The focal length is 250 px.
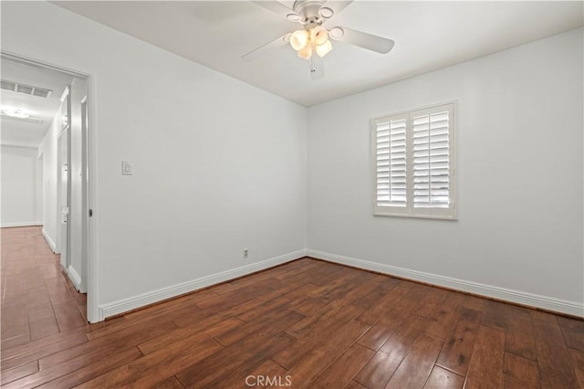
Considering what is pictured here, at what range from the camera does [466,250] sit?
2.83 metres

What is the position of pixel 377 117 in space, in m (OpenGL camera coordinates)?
(1.19, 1.08, -3.50)

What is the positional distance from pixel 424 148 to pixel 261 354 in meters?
2.81

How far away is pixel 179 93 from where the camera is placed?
273 cm

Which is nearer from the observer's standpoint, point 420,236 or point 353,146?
point 420,236

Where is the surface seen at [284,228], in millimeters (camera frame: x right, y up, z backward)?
(-125, -550, -4023)

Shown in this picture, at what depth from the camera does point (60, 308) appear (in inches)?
95.5

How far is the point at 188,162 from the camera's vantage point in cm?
282

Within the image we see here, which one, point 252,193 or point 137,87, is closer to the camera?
point 137,87

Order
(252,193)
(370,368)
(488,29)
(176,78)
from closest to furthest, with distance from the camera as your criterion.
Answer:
(370,368) < (488,29) < (176,78) < (252,193)

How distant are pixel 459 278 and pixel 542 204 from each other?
3.61 feet

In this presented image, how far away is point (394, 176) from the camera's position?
333 centimetres

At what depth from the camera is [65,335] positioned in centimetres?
196

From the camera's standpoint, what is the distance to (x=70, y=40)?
2.05 meters

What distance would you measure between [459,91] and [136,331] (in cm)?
398

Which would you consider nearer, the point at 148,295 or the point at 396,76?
the point at 148,295

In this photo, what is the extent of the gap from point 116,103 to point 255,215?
202cm

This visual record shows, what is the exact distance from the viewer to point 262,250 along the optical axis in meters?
3.66

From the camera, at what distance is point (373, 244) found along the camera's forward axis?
3.57 meters

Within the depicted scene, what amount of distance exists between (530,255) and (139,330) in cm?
366

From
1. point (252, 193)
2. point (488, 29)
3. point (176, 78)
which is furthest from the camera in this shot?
point (252, 193)

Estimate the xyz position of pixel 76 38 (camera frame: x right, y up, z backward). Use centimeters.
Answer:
(-179, 129, -207)

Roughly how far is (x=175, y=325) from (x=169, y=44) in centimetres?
264
